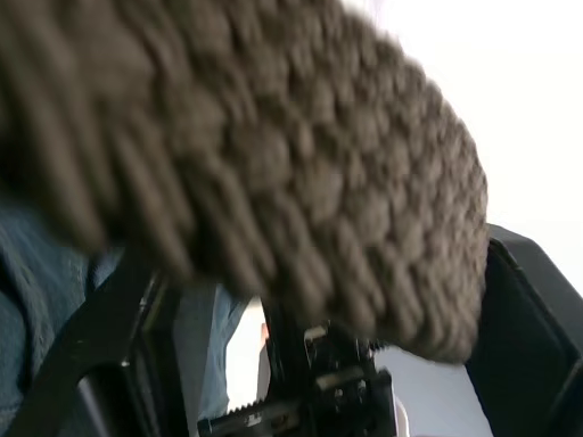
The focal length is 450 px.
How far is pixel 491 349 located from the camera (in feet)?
0.239

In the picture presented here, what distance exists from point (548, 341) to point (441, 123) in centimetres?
3.4

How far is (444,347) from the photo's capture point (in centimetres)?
6.3

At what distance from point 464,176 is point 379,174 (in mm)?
19

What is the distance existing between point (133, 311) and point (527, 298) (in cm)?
5.6

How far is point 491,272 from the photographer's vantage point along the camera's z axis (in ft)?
0.234

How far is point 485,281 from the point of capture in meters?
0.072

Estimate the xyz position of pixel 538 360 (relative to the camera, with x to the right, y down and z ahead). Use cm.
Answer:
(3.6, 2.0, 6.4)

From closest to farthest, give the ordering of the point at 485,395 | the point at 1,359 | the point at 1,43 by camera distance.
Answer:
the point at 1,43
the point at 485,395
the point at 1,359

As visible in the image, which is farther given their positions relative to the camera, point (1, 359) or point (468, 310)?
point (1, 359)

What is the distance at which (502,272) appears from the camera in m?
0.069

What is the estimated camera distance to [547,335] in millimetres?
62

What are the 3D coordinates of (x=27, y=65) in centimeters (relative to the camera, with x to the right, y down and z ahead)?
(-2.4, -1.4, 4.1)

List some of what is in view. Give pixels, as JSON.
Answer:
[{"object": "thick braid", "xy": [268, 172]}]

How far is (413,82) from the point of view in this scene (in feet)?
0.208

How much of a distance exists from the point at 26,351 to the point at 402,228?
0.127 m

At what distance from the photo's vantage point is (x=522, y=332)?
6.6 centimetres

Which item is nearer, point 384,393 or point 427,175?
point 427,175
